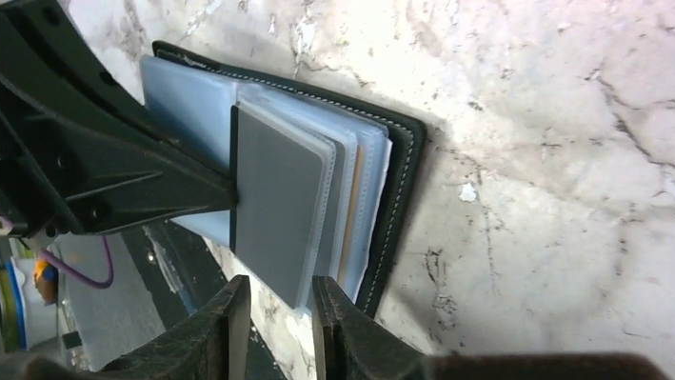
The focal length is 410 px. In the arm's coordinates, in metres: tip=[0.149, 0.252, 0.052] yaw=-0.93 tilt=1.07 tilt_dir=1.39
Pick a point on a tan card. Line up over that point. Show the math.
Tan card: pixel (350, 211)
Where the gripper would land: (337, 268)
Error right in the image ≈ 0.009 m
Error up in the image ≈ 0.024 m
Image right, in the arm's axes = (cos(yaw), sin(yaw)) = (cos(-0.93), sin(-0.93)) = (0.598, -0.802)
Image up, in the arm's axes = (-sin(yaw), cos(yaw)) = (0.802, 0.598)
Move = error right · image right + error up · image up = 0.009 · (0.598, -0.802) + 0.024 · (0.802, 0.598) = (0.025, 0.007) m
Goal = tip + move = (0.149, 0.252) + (0.025, 0.007) = (0.174, 0.259) m
Length of the move = √(0.025² + 0.007²) = 0.026 m
Lined up to begin with (within 0.02 m)? 0.026 ≥ 0.02, so no
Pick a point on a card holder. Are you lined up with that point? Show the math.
Card holder: pixel (406, 181)
Where the gripper would land: (337, 268)
Error right in the image ≈ 0.027 m
Error up in the image ≈ 0.036 m
Image right, in the arm's axes = (cos(yaw), sin(yaw)) = (cos(-0.93), sin(-0.93)) = (0.598, -0.802)
Image up, in the arm's axes = (-sin(yaw), cos(yaw)) = (0.802, 0.598)
Move = error right · image right + error up · image up = 0.027 · (0.598, -0.802) + 0.036 · (0.802, 0.598) = (0.045, 0.000) m
Goal = tip + move = (0.149, 0.252) + (0.045, 0.000) = (0.194, 0.252) m
Length of the move = √(0.045² + 0.000²) = 0.045 m
Lined up (within 0.02 m)? 0.045 ≥ 0.02, so no
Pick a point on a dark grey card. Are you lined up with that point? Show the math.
Dark grey card: pixel (281, 213)
Where the gripper would land: (337, 268)
Error right in the image ≈ -0.027 m
Error up in the image ≈ 0.020 m
Image right, in the arm's axes = (cos(yaw), sin(yaw)) = (cos(-0.93), sin(-0.93)) = (0.598, -0.802)
Image up, in the arm's axes = (-sin(yaw), cos(yaw)) = (0.802, 0.598)
Move = error right · image right + error up · image up = -0.027 · (0.598, -0.802) + 0.020 · (0.802, 0.598) = (0.000, 0.034) m
Goal = tip + move = (0.149, 0.252) + (0.000, 0.034) = (0.149, 0.286) m
Length of the move = √(0.000² + 0.034²) = 0.034 m
Lined up (within 0.02 m)? 0.034 ≥ 0.02, so no
